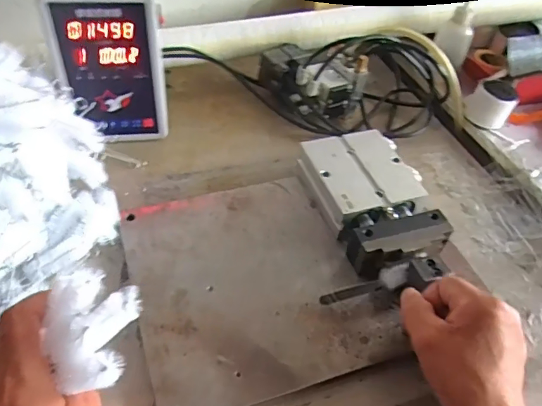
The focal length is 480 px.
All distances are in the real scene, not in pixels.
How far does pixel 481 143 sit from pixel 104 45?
45.7cm

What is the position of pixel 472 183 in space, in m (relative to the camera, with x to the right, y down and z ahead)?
(0.242, -0.024, 0.577)

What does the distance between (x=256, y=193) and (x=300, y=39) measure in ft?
0.880

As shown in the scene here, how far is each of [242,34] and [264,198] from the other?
0.262m

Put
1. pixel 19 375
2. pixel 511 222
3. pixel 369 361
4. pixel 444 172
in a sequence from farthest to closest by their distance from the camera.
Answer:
1. pixel 444 172
2. pixel 511 222
3. pixel 369 361
4. pixel 19 375

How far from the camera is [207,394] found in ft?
1.200

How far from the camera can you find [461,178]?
1.916 feet

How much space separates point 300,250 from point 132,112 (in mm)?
254

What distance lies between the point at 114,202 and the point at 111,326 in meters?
0.232

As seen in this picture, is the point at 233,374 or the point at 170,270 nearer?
the point at 233,374

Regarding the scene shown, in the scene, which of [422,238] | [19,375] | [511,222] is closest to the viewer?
[19,375]

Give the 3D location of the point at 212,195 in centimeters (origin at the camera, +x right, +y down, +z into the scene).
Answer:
(-6.3, -0.8, 51.3)

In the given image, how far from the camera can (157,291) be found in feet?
1.392

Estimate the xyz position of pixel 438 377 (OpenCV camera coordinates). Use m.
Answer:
(0.120, 0.125, 0.344)

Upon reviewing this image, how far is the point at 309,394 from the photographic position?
38.2 centimetres

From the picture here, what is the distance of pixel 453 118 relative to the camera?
642 millimetres

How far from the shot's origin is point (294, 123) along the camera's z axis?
2.066 ft

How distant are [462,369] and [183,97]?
0.481 meters

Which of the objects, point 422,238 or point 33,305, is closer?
point 33,305

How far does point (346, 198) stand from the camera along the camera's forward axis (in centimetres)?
46.6

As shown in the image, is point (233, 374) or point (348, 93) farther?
point (348, 93)

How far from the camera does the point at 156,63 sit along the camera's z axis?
516 millimetres

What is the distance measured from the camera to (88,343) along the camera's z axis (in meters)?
0.269
